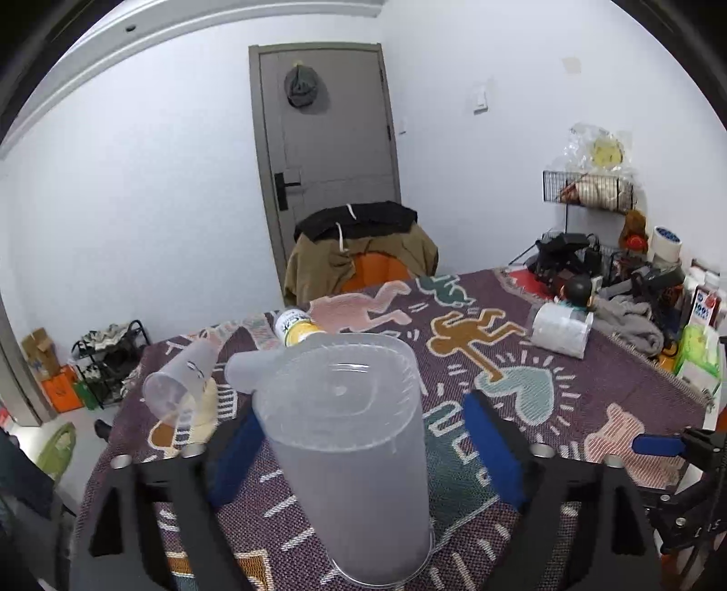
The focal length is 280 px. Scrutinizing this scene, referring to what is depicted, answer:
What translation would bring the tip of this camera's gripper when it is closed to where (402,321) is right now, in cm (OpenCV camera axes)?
(6.6, -2.5, 37.3)

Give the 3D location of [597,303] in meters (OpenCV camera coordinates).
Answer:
(0.451, -0.023, 0.408)

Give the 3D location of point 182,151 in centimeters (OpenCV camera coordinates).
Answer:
(-107.7, -96.1, 116.7)

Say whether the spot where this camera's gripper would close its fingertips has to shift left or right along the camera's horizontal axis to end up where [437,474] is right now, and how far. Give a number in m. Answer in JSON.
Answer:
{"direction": "right", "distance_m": 0.067}

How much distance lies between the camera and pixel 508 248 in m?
1.040

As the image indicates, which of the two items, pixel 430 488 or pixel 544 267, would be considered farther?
pixel 544 267

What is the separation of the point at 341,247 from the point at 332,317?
622mm

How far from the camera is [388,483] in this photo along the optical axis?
0.084m

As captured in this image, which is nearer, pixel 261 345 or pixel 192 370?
pixel 192 370

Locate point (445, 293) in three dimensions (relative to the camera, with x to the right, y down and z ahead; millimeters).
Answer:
(165, -45, 566)

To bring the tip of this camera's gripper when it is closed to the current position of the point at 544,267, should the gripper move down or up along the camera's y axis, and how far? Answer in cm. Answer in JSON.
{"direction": "up", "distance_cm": 14.3}

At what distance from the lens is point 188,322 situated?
1.575 meters

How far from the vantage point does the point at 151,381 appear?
0.269 metres

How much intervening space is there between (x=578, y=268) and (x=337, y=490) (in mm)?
700

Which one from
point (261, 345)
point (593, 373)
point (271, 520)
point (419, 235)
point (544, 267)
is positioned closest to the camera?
point (271, 520)

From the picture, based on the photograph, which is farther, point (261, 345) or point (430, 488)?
point (261, 345)

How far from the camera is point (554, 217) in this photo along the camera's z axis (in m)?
0.770

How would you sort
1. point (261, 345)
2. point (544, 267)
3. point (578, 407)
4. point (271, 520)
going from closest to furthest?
point (271, 520) → point (578, 407) → point (261, 345) → point (544, 267)

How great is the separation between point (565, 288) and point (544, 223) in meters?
0.564

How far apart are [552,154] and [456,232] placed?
70.4 cm

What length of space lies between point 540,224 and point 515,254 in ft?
0.623

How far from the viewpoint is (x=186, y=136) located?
44.78 inches

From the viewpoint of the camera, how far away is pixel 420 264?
3.515 ft

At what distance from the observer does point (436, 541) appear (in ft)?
0.539

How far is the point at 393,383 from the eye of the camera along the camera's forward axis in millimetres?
90

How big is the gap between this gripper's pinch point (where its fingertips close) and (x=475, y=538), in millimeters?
172

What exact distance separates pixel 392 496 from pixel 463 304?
19.25 inches
